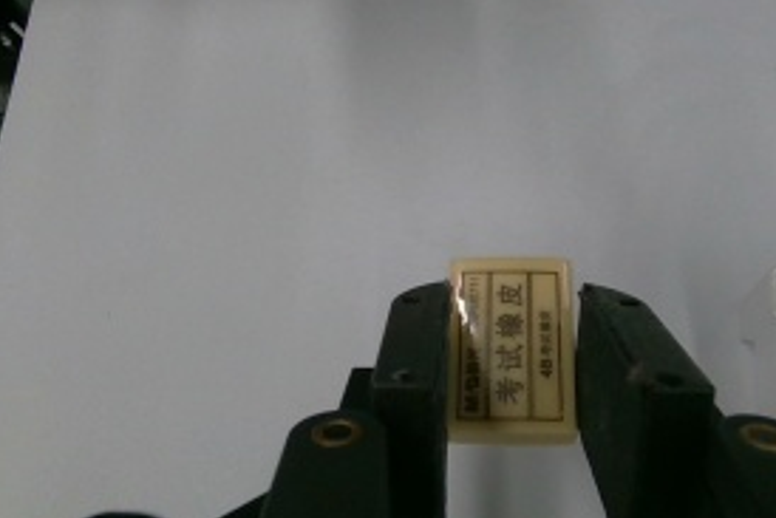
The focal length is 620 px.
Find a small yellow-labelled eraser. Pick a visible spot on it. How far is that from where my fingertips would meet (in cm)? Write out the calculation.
Where the fingertips would meet: pixel (501, 324), depth ≈ 11.2 cm
Small yellow-labelled eraser: pixel (514, 315), depth ≈ 10.0 cm
Forward = object depth - fingertip depth = 10.0 - 11.2 = -1.2 cm
Right of the fingertips ≈ 0.1 cm
Down from the fingertips ≈ -0.2 cm
Distance = √(forward² + right² + down²) = √((-1.2)² + 0.1² + (-0.2)²) = 1.2 cm
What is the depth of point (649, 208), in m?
0.16
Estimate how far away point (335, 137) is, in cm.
17.3
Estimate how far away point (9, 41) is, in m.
1.08
